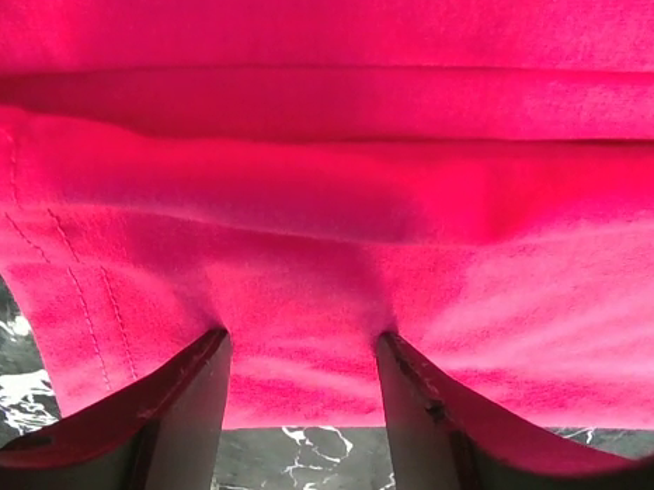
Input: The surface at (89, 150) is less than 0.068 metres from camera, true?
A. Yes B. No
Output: B
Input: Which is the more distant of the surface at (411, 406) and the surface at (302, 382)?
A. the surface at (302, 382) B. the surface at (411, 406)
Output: A
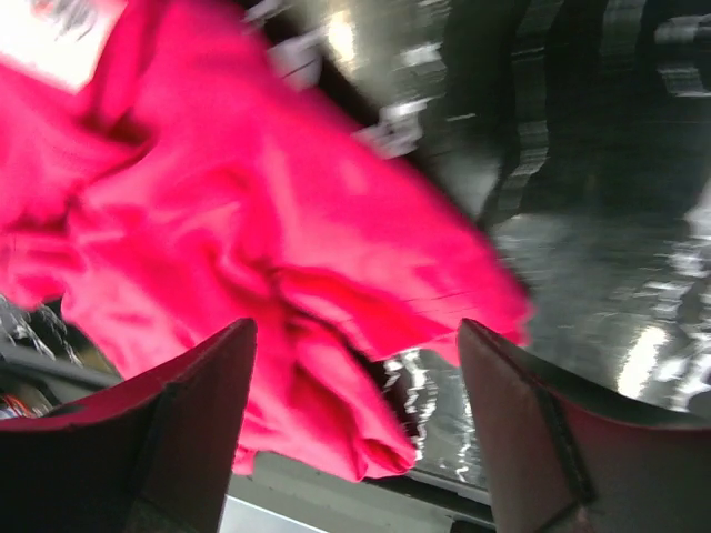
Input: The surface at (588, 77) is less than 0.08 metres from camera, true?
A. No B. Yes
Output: A
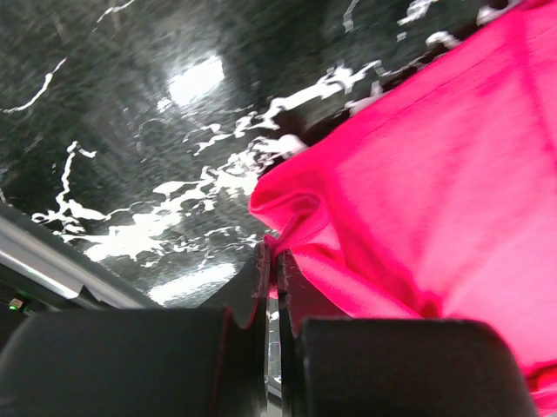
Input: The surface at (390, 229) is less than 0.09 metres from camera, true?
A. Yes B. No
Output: B
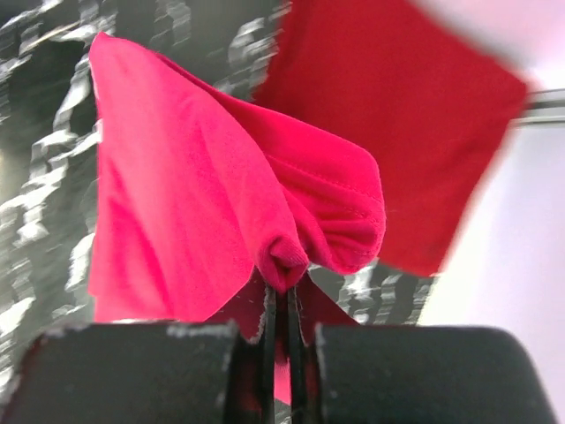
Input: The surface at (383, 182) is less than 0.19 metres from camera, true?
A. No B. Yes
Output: A
